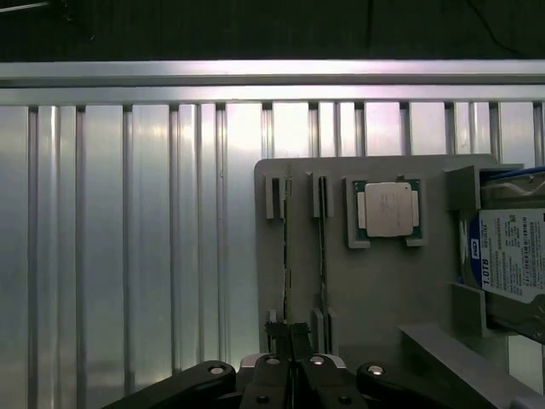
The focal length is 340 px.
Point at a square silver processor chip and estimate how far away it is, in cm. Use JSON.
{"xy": [387, 212], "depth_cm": 26.3}
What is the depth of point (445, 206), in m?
0.278
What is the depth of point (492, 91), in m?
0.292
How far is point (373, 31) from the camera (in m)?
1.189
